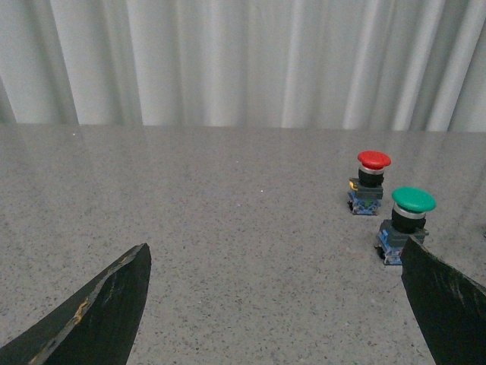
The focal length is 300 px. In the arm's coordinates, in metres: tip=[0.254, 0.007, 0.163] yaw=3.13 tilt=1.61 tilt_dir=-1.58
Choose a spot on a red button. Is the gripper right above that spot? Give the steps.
Red button: at (370, 182)
Where the gripper would land: below the image
Offset right in the image ≈ 0.149 m
Offset up in the image ≈ 0.249 m
Image right, in the arm's axes = (cos(yaw), sin(yaw)) = (cos(3.13), sin(3.13)) = (-1.000, 0.012)
Image up, in the arm's axes = (-sin(yaw), cos(yaw)) = (-0.012, -1.000)
Move = offset right × image right + offset up × image up = 0.149 × (-1.000, 0.012) + 0.249 × (-0.012, -1.000) = (-0.152, -0.247) m
Target = tip + move = (0.254, 0.007) + (-0.152, -0.247) = (0.102, -0.240) m
Length of the move = √((-0.152)² + (-0.247)²) = 0.290 m
Lined up (within 0.02 m)? 0.290 ≥ 0.02, so no
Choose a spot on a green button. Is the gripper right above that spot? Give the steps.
Green button: at (406, 222)
Where the gripper would land: below the image
Offset right in the image ≈ 0.148 m
Offset up in the image ≈ 0.156 m
Image right, in the arm's axes = (cos(yaw), sin(yaw)) = (cos(3.13), sin(3.13)) = (-1.000, 0.012)
Image up, in the arm's axes = (-sin(yaw), cos(yaw)) = (-0.012, -1.000)
Move = offset right × image right + offset up × image up = 0.148 × (-1.000, 0.012) + 0.156 × (-0.012, -1.000) = (-0.150, -0.154) m
Target = tip + move = (0.254, 0.007) + (-0.150, -0.154) = (0.104, -0.147) m
Length of the move = √((-0.150)² + (-0.154)²) = 0.215 m
Lined up (within 0.02 m)? 0.215 ≥ 0.02, so no
